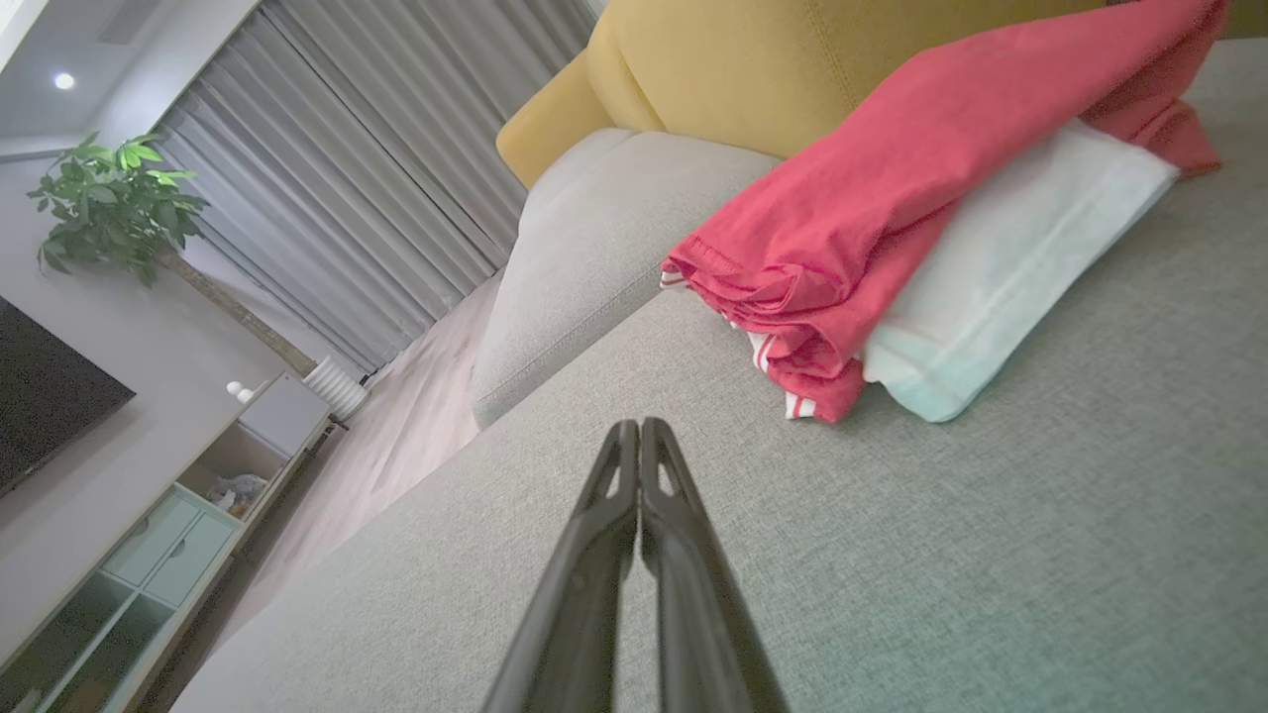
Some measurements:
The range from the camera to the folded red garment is 188 mm.
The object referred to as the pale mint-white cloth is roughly 124 mm long.
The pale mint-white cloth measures 48 mm across.
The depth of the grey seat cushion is 310 mm.
